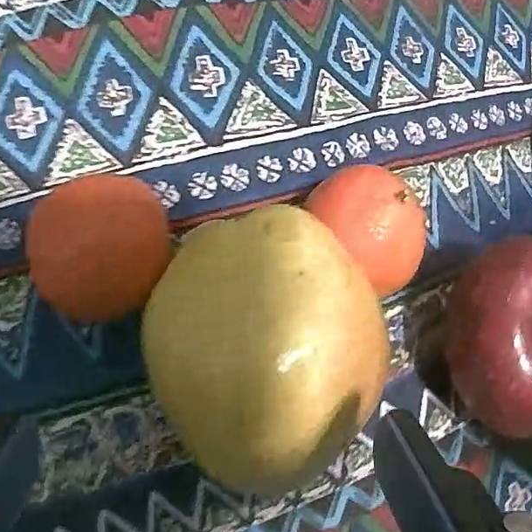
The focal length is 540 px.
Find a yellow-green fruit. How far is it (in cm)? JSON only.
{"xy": [267, 351], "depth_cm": 12.6}
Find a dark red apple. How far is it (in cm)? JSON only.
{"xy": [529, 311], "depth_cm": 14.6}
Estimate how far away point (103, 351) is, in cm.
17.6
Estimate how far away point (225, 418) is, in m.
0.128
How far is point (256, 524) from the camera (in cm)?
16.8
